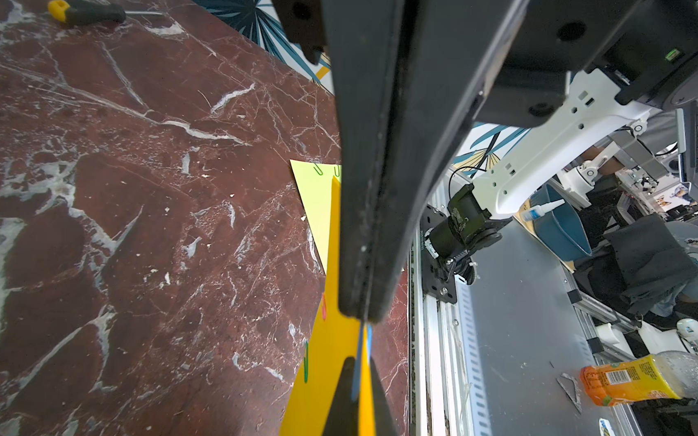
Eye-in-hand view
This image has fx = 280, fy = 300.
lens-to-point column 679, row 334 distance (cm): 71.0
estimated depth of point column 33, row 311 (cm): 23.0
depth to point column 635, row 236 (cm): 200.9
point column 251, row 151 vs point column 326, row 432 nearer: point column 326, row 432
